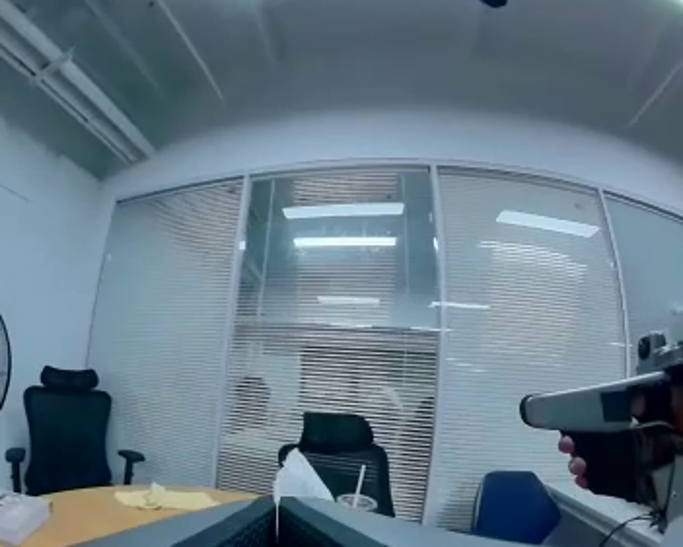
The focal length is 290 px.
Judge whether pixel (47, 318) lies more than 2.6 ft away from the camera.
[1] Yes
[2] No
1
is pixel (152, 213) further away than 3 ft from cam
[1] Yes
[2] No
1
depth from camera for pixel (170, 425)
[1] 4 ft
[2] 1 ft
[3] 7 ft
[4] 2 ft
1
Between pixel (506, 320) and pixel (100, 182), which is further from where the shot was taken?
[1] pixel (506, 320)
[2] pixel (100, 182)
2
